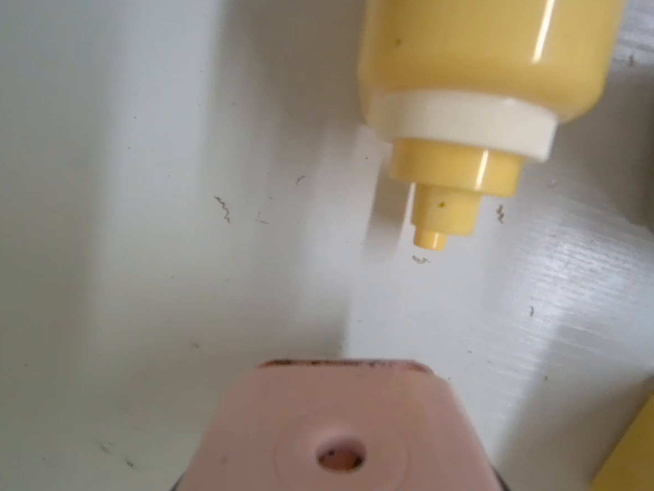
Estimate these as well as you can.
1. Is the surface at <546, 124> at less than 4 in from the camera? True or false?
true
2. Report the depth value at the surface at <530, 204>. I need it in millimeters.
Depth: 132 mm.
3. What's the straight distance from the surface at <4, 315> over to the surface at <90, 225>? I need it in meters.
roughly 0.059 m
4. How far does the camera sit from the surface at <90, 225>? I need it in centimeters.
The depth is 15.4 cm.
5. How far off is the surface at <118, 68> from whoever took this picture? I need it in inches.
About 5.6 in.
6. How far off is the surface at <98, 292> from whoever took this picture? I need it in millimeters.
Maybe 159 mm.
